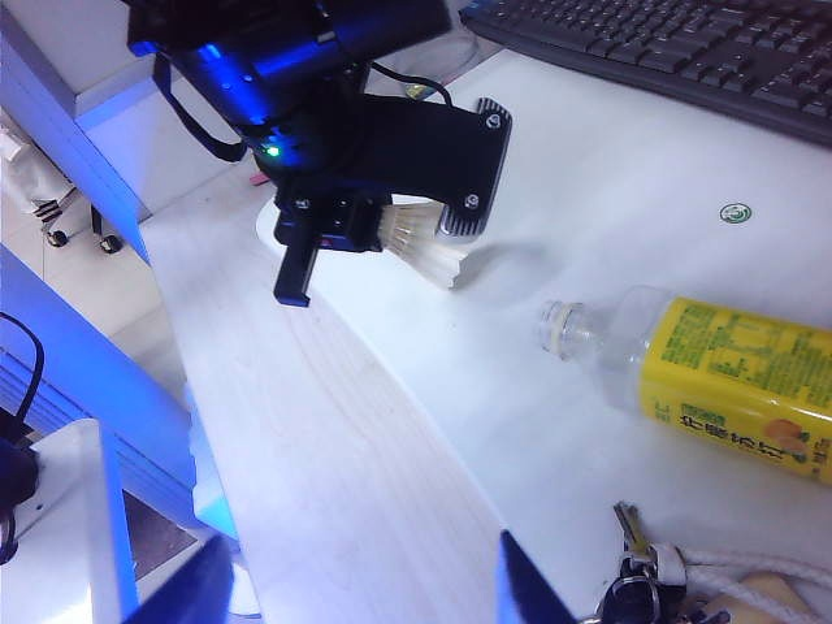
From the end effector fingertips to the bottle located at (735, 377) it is 212 millimeters.
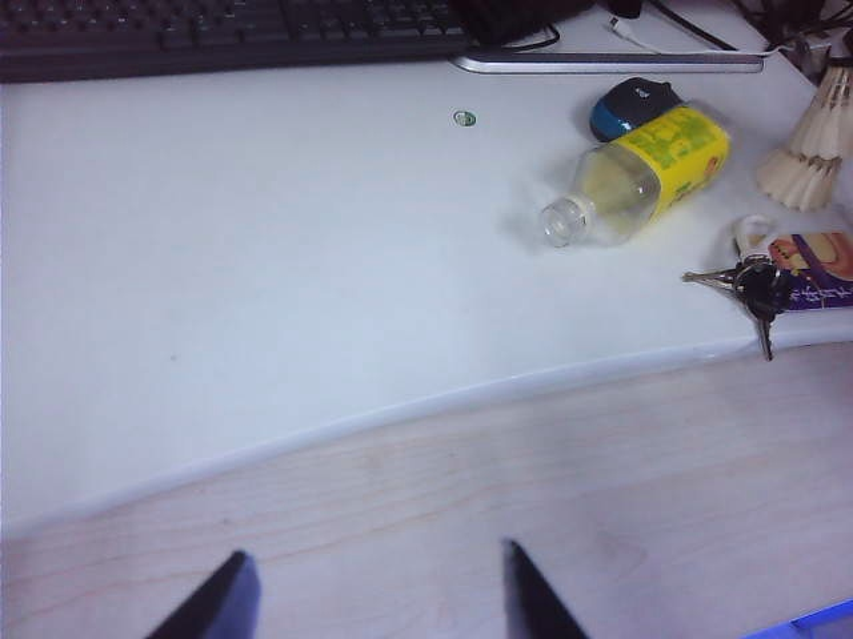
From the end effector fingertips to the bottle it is 352 millimeters.
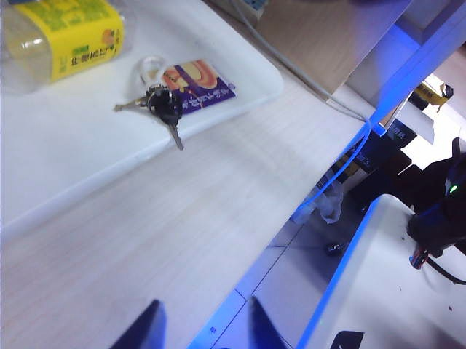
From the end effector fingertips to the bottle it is 269 millimeters.
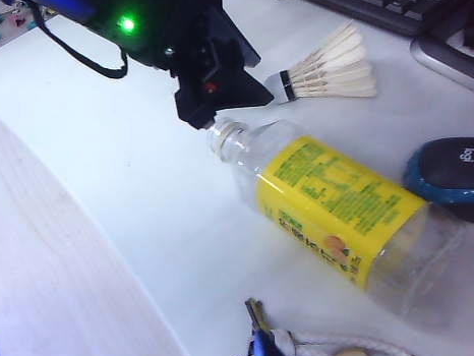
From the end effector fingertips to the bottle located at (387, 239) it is 197 millimeters.
